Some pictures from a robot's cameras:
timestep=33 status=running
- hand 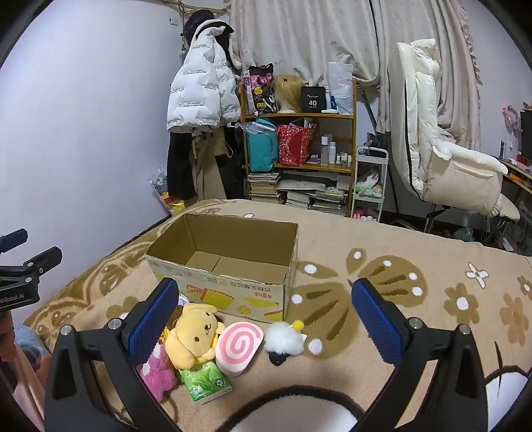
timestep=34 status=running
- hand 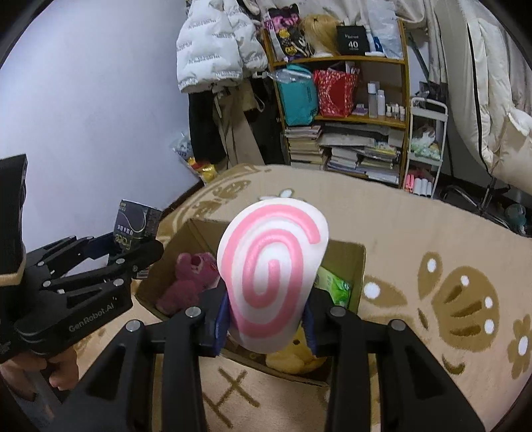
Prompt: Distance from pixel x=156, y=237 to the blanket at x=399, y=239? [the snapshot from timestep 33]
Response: approx 0.715m

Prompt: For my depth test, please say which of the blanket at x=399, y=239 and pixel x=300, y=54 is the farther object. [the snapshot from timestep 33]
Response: Pixel x=300, y=54.

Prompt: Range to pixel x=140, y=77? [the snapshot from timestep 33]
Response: Estimated at 0.944m.

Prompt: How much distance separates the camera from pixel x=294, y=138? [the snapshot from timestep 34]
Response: About 1.067m from the camera.

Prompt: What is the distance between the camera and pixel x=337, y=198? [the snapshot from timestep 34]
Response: About 0.429m.

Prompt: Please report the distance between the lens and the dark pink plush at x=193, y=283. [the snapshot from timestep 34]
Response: I'd estimate 0.264m.

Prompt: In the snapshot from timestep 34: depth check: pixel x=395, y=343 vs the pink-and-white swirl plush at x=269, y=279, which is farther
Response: The pink-and-white swirl plush at x=269, y=279, I'd say.

